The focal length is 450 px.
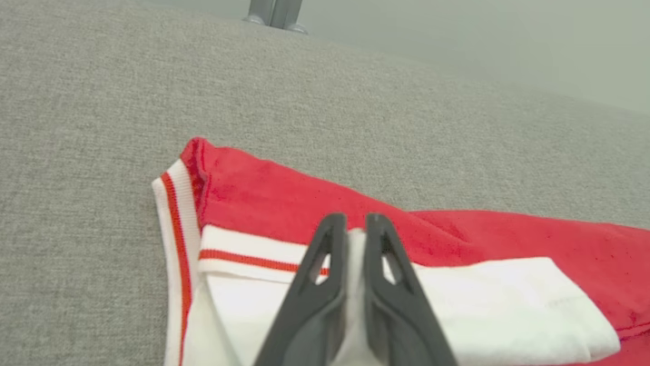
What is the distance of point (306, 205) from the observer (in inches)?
7.46

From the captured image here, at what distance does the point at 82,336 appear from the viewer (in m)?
0.142

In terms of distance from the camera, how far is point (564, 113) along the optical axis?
42.2cm

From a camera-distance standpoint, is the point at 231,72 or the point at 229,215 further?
the point at 231,72

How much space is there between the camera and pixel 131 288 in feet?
0.517

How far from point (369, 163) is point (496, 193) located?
83 millimetres

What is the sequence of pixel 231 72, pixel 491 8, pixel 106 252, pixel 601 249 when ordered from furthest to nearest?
pixel 491 8 → pixel 231 72 → pixel 601 249 → pixel 106 252

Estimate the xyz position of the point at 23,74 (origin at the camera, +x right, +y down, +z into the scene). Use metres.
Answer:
(-0.148, -0.054, 0.222)

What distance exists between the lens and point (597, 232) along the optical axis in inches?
9.40

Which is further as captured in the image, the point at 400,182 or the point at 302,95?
the point at 302,95

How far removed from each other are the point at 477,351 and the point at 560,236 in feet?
0.400

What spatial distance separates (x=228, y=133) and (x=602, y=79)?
953 mm

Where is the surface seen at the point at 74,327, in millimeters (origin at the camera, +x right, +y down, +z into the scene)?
(-81, 47, 143)

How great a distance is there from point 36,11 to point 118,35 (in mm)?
51

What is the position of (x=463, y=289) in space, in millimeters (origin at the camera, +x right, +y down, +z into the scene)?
(50, 39, 157)

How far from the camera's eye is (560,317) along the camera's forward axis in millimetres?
157

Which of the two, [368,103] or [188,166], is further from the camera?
[368,103]

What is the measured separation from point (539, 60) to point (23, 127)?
2.860 feet

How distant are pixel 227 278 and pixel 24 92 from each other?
0.144 m

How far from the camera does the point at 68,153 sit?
19.3cm

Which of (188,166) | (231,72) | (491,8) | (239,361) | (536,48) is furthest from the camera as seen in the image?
(536,48)

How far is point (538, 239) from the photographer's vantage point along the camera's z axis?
0.226 metres

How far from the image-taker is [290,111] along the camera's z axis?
267 millimetres
